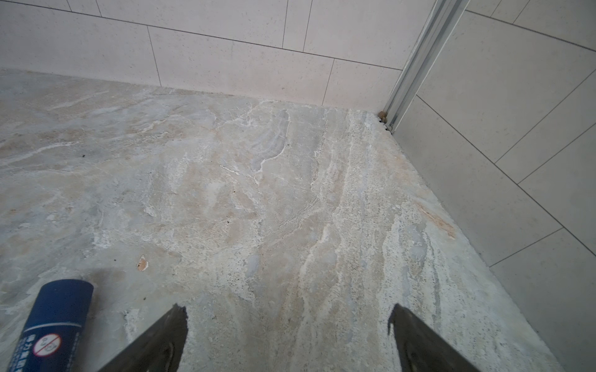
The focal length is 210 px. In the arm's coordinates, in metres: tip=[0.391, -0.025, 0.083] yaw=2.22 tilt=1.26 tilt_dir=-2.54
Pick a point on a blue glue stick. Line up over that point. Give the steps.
Blue glue stick: pixel (54, 325)
Going straight down, the gripper lands at: (268, 356)
Offset right in the picture ≈ -0.126 m
Offset up in the picture ≈ 0.008 m
Picture right, in the arm's axes = (cos(yaw), sin(yaw)) = (cos(2.22), sin(2.22)) = (-0.605, 0.797)
Picture up, in the arm's axes = (-sin(yaw), cos(yaw)) = (-0.797, -0.605)
Move = offset right × picture right + offset up × picture up = -0.126 × (-0.605, 0.797) + 0.008 × (-0.797, -0.605) = (0.070, -0.105) m
Goal = tip + move = (0.391, -0.025) + (0.070, -0.105) = (0.461, -0.130) m
Length of the move = √(0.070² + (-0.105)²) = 0.126 m
Lined up to begin with (within 0.02 m)? 0.126 ≥ 0.02, so no
